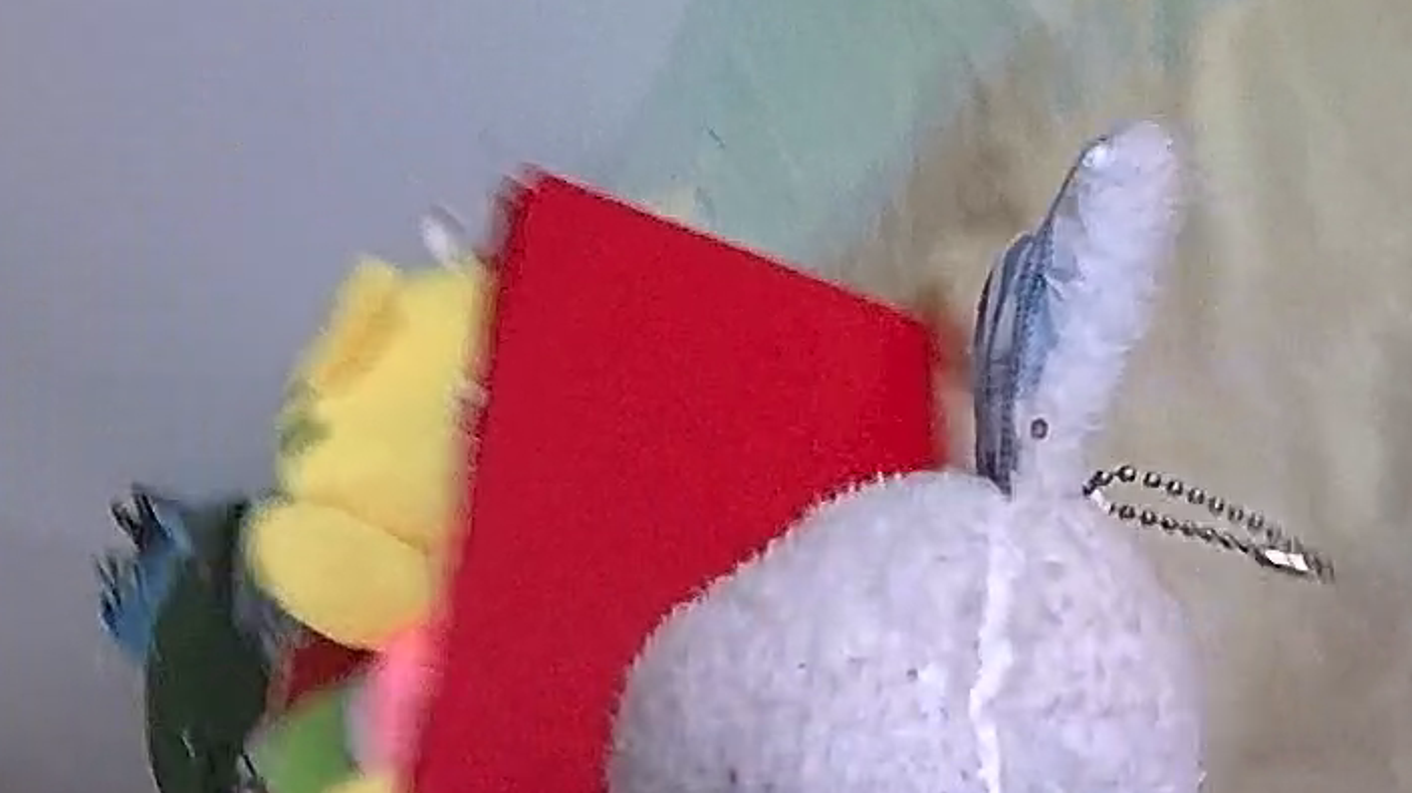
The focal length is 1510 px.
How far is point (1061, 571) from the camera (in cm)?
14.3
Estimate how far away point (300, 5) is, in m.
0.795
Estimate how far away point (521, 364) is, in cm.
35.9
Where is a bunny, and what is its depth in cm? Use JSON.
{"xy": [928, 715], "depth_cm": 13.5}
